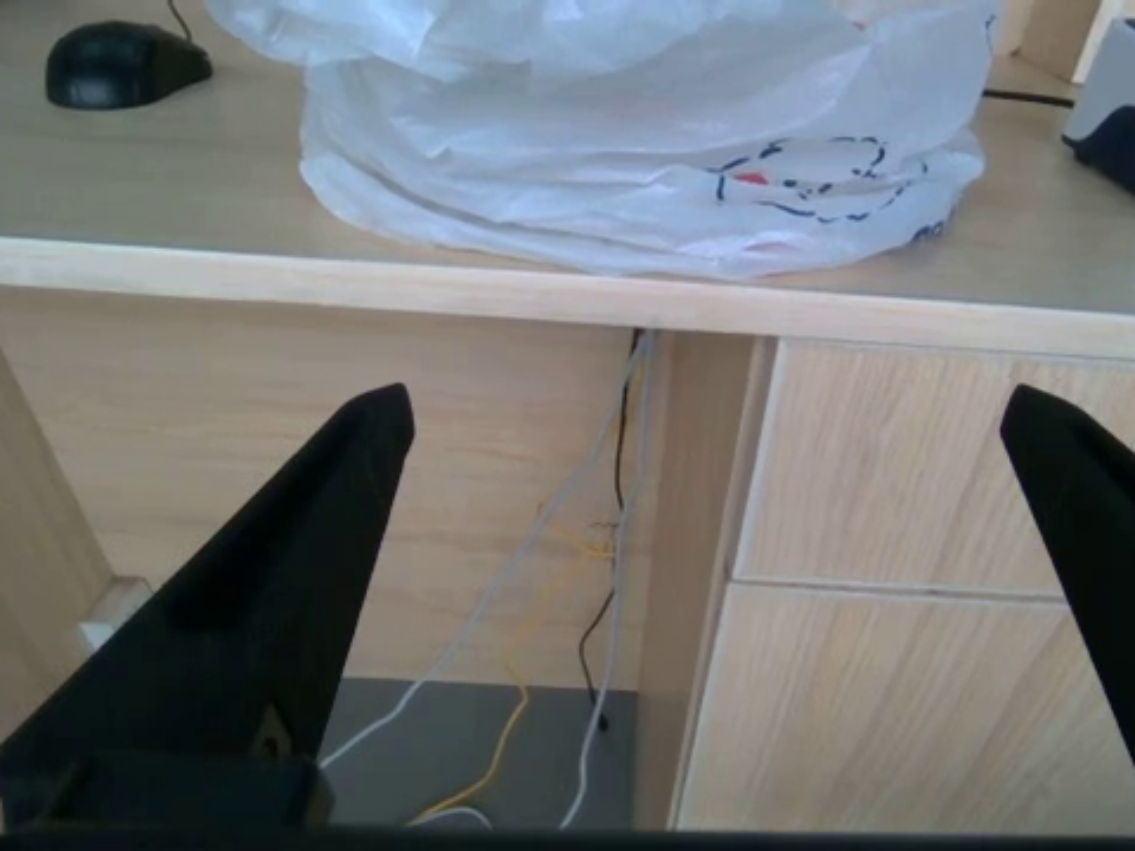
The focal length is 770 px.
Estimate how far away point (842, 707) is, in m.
0.422
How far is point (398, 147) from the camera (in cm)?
24.7
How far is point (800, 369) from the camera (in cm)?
29.3
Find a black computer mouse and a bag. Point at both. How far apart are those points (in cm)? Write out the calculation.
Black computer mouse: at (124, 62), depth ≈ 37.8 cm
Bag: at (691, 138), depth ≈ 23.7 cm
Offset in the image plane ≈ 29.0 cm
Depth offset = 37.8 − 23.7 = 14.1 cm
Straight-line distance = √(offset in the image plane² + depth offset²) = √(29.0² + 14.1²) = 32.2 cm
